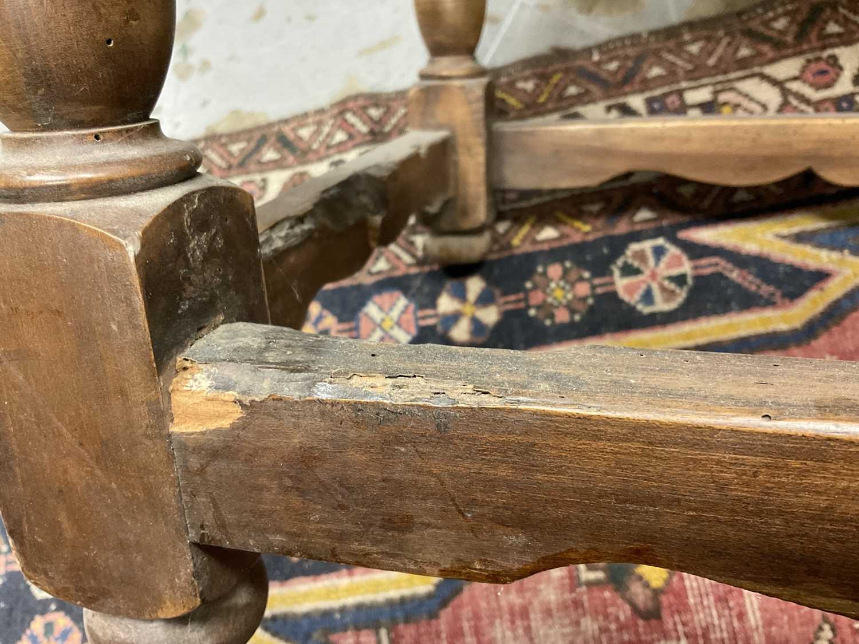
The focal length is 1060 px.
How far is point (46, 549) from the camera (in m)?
0.443
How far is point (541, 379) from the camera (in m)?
0.403
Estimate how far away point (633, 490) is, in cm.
39.5
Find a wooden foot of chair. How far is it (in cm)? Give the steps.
Location: (458, 247)
Edge pixels: (424, 251), (491, 243)
Size in pixels = √((491 − 424)² + (251 − 243)²) = 67 px
Real size ≈ 5.0 cm
Depth = focal length × real size ÷ size in pixels = 1060 × 5.0 ÷ 67 = 79.1 cm
